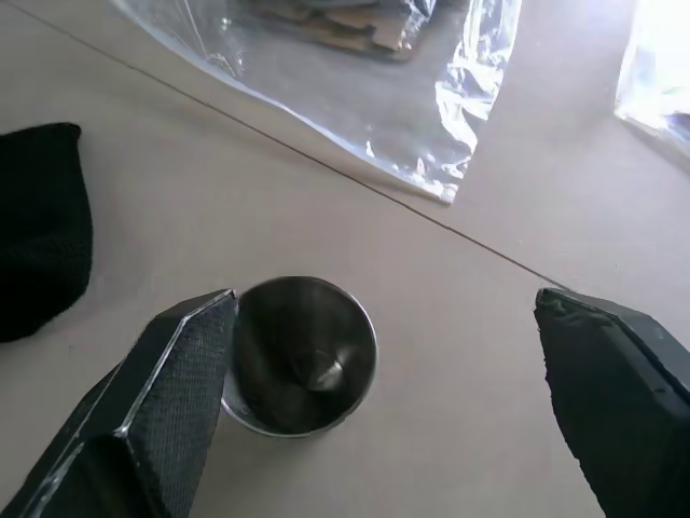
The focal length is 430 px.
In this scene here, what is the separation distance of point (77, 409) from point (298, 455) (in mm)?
154

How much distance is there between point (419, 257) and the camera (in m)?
0.263

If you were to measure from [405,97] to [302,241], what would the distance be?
0.141 meters

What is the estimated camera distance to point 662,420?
0.200ft

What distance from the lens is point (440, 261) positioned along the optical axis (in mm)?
263

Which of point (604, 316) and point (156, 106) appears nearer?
point (604, 316)

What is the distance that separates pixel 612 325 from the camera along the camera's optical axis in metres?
0.074

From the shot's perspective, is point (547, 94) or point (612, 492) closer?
point (612, 492)

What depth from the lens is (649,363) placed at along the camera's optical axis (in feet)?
0.216

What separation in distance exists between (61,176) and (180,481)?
278mm

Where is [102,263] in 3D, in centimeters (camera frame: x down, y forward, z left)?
(0.3, 25.0, 14.0)

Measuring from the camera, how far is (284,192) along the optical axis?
0.281 metres

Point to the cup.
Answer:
(303, 356)

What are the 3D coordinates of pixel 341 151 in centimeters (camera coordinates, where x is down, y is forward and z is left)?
(-7.4, 29.3, -0.1)

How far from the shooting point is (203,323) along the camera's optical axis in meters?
0.083

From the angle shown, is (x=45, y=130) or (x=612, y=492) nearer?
(x=612, y=492)

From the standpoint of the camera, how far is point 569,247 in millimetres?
271

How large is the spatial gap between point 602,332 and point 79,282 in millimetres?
261
